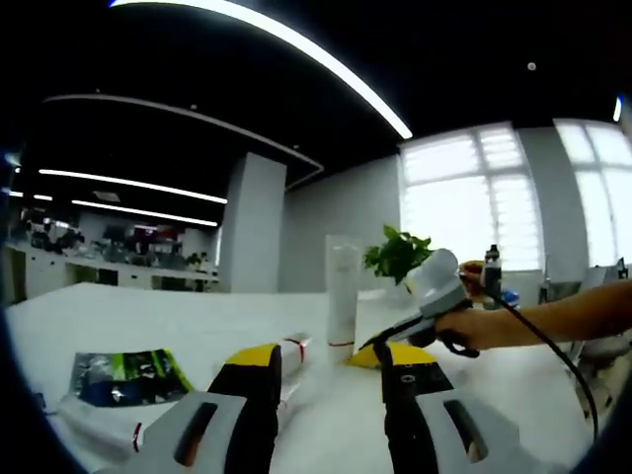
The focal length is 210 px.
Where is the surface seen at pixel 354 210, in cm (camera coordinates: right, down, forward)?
(40.0, -56.4, 298.8)

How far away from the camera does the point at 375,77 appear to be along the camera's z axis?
64.39 inches

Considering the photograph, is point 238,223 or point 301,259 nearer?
point 238,223

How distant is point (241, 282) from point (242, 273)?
0.428 feet

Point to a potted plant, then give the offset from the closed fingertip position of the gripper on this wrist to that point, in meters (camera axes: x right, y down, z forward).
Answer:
(395, 252), offset (0.310, -0.039, 0.774)

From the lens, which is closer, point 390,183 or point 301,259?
point 390,183

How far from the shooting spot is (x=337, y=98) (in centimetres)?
201.2

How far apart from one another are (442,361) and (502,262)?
2065mm

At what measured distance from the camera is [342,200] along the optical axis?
3173 millimetres

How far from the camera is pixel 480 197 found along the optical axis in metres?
1.781

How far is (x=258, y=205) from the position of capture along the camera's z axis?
110.43 inches

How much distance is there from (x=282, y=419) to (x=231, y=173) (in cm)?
364.8

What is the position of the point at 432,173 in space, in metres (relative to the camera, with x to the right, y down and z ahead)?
(1.298, -0.939, 2.221)

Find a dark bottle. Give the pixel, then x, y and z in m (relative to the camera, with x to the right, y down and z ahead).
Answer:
(491,276), at (0.599, 0.099, 0.584)

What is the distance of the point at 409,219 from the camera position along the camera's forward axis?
7.883ft

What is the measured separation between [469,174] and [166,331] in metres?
2.703

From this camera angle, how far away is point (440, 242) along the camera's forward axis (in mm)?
2091

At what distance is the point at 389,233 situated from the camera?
1.017m

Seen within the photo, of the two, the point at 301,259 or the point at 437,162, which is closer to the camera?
the point at 437,162
